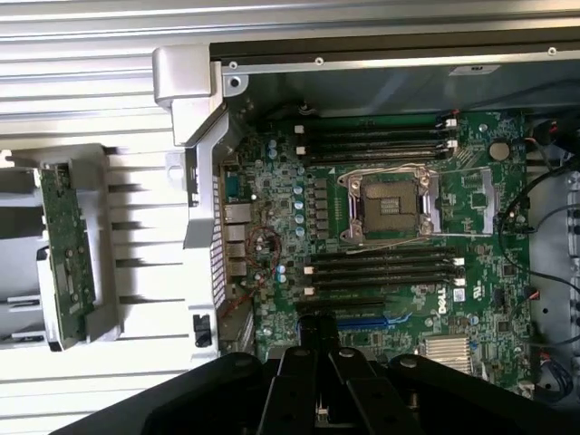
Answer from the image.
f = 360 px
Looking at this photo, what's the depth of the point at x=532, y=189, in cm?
35.9 centimetres, roughly.

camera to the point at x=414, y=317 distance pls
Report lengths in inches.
About 14.2 inches.

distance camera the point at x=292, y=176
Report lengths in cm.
Close to 35.6 centimetres.

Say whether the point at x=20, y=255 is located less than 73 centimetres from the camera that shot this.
Yes.

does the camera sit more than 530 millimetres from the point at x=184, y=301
No.

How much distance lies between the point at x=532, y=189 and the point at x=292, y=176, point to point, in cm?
It's about 24.4 centimetres.

